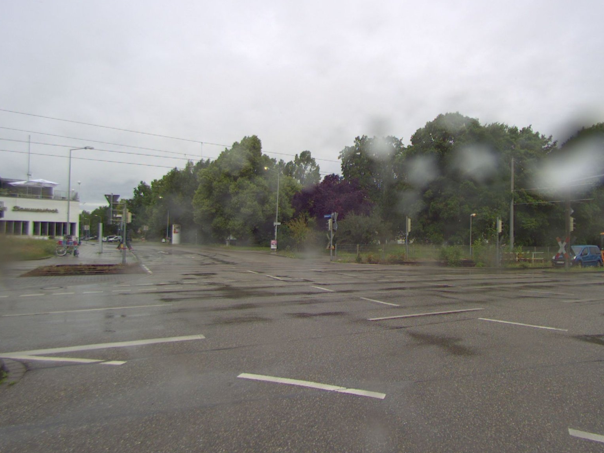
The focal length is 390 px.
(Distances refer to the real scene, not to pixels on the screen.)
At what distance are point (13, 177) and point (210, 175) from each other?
2258cm

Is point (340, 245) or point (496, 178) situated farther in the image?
point (496, 178)

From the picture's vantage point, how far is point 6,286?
11.9m

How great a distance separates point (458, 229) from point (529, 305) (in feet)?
125

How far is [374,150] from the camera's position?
6850cm

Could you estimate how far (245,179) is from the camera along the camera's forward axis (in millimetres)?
54825

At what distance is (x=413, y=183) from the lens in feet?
157

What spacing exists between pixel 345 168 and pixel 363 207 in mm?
26805

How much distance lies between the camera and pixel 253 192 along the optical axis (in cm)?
5700

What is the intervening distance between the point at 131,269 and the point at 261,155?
140 feet

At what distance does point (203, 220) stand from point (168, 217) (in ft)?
75.5

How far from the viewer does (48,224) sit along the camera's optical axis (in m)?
49.9

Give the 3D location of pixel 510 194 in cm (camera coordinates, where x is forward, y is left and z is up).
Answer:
(4366, -2420, 354)

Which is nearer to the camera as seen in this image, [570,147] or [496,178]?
[496,178]

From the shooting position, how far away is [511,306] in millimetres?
8206

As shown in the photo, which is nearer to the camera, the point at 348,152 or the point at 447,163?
the point at 447,163

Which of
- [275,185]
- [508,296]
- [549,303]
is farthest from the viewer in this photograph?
[275,185]

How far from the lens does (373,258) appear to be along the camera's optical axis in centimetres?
3085

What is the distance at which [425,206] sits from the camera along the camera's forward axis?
50882mm

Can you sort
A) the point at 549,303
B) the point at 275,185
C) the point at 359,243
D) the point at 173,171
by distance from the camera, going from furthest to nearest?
the point at 173,171, the point at 275,185, the point at 359,243, the point at 549,303

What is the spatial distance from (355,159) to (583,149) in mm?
37826

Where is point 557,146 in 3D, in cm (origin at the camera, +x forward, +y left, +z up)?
(5400, -3691, 1113)

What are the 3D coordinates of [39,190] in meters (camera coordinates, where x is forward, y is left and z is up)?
(46.18, 29.95, 3.98)
